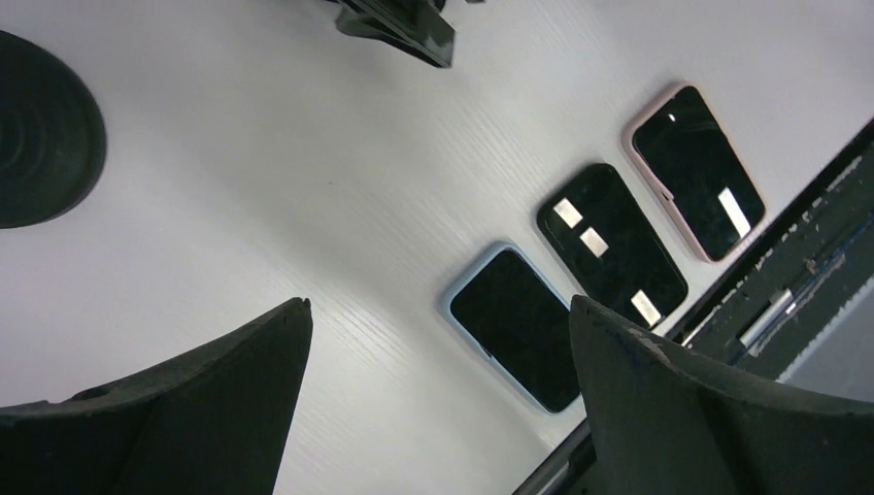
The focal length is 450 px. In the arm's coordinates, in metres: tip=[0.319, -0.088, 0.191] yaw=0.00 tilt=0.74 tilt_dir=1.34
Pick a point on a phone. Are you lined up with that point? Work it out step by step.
Phone: pixel (675, 141)
Where the gripper would land, going straight down: (388, 234)
Gap right in the picture: about 0.230 m
Gap up in the picture: about 0.069 m
Picture right, in the arm's axes = (cos(yaw), sin(yaw)) = (cos(0.00), sin(0.00)) = (1.000, 0.000)
Picture up, in the arm's axes = (-sin(yaw), cos(yaw)) = (0.000, 1.000)
Move = gap right * picture right + gap up * picture up = 0.230 * (1.000, 0.000) + 0.069 * (0.000, 1.000) = (0.230, 0.069) m
Goal = tip + move = (0.319, -0.088) + (0.230, 0.069) = (0.549, -0.019) m
Length of the move = sqrt(0.230^2 + 0.069^2) = 0.240 m
Lined up (within 0.02 m)? 0.240 >= 0.02, so no
